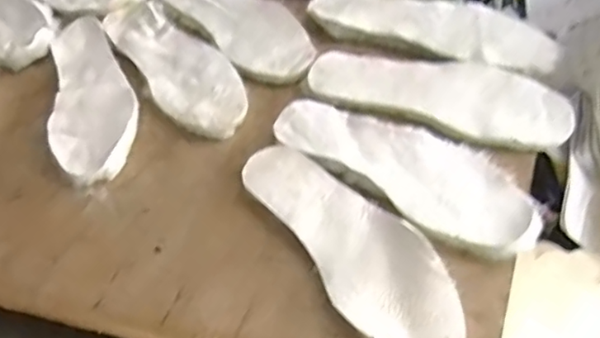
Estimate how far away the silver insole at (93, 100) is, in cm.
69.1
